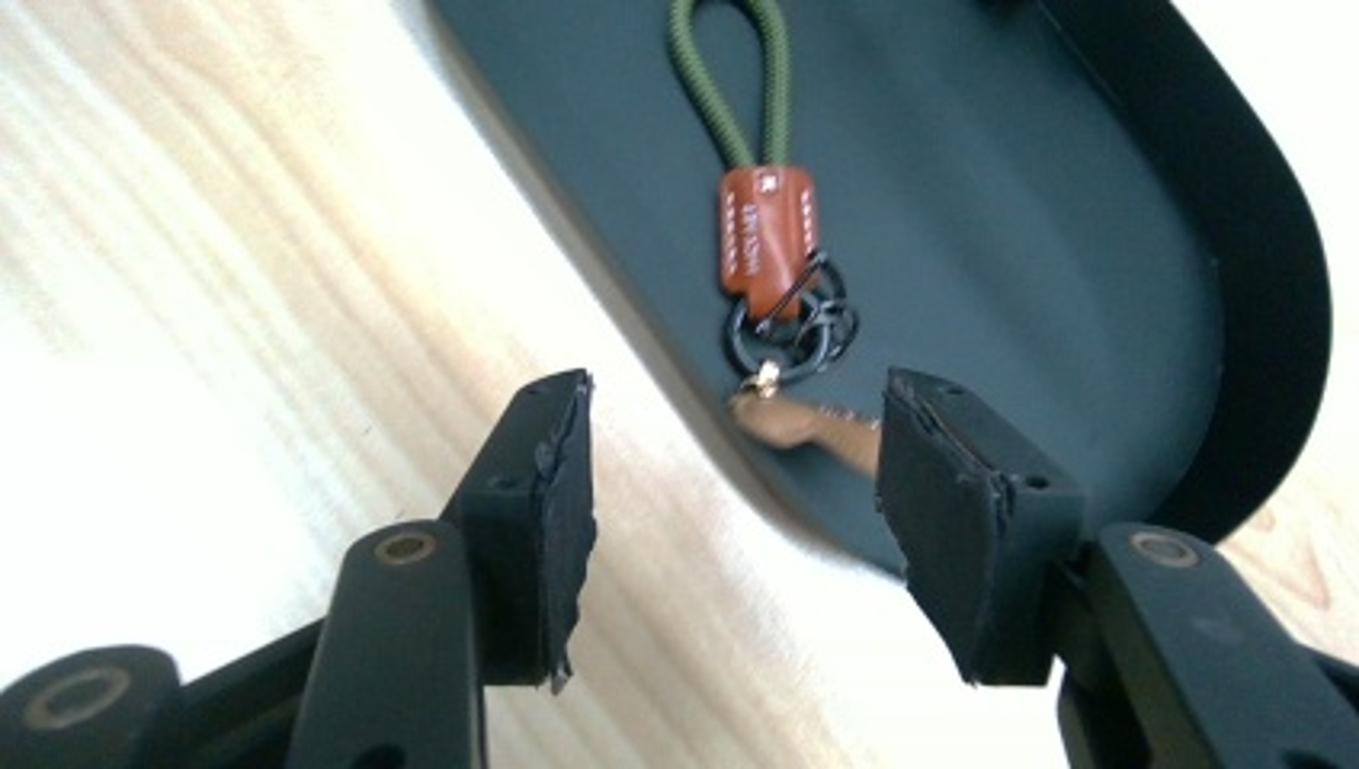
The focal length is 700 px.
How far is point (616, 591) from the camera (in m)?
0.182
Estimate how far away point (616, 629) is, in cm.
18.0
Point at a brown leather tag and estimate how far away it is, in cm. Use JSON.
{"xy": [767, 200], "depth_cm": 19.0}
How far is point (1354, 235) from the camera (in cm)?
20.3
